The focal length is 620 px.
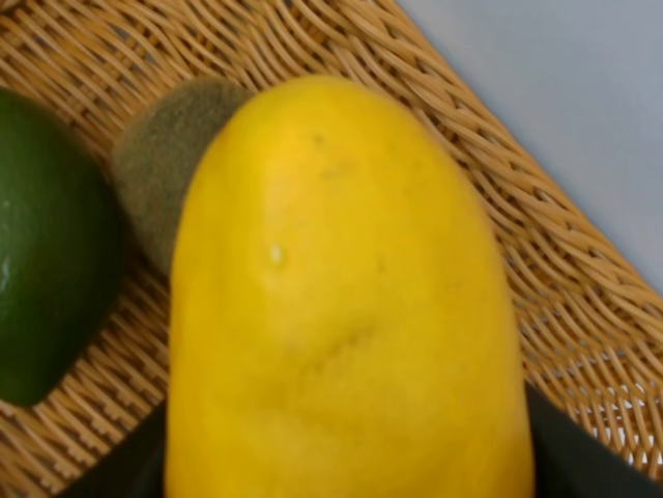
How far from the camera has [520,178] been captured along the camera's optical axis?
0.574ft

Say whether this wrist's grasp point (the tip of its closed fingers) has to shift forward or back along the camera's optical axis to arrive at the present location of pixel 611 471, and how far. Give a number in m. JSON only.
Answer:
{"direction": "back", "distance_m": 0.021}

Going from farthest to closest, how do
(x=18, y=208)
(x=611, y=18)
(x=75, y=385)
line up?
(x=75, y=385) > (x=611, y=18) > (x=18, y=208)

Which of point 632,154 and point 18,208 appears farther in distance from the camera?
point 632,154

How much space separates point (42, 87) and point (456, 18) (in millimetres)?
123

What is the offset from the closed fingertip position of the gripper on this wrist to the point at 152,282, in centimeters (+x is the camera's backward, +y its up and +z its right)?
(-7.5, 2.2, -6.0)

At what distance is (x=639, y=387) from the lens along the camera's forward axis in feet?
0.674

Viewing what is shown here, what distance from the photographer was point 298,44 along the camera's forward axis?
0.594 ft

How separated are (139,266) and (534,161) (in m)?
0.122

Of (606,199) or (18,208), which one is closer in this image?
(18,208)

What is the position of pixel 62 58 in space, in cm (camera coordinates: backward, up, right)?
(-19.1, 5.9, -8.1)

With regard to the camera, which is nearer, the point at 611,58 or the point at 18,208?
the point at 18,208

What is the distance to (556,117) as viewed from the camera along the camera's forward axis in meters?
0.183

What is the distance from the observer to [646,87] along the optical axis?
0.548 ft

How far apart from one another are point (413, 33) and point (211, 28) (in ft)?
0.203

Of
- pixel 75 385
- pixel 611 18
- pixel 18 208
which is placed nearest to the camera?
pixel 18 208

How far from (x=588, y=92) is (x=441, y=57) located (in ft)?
0.135

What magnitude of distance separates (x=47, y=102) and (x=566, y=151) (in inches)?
6.17

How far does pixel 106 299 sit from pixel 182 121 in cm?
4.8

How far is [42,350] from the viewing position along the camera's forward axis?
145 mm

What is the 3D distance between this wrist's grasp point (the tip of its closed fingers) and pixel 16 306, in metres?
0.077

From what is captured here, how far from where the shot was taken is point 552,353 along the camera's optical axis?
20.9cm

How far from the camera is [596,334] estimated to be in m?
0.200

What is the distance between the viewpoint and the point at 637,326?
19.4 cm

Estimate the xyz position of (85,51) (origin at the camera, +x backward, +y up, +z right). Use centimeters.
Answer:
(-19.1, 6.1, -7.4)

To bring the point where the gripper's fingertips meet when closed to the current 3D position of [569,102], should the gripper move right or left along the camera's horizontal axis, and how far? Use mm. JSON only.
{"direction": "right", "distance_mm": 63}

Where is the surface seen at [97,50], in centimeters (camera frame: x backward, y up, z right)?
(-19.1, 6.2, -7.0)
